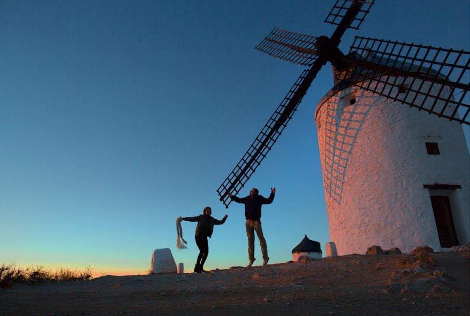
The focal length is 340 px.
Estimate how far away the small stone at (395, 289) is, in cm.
493.4
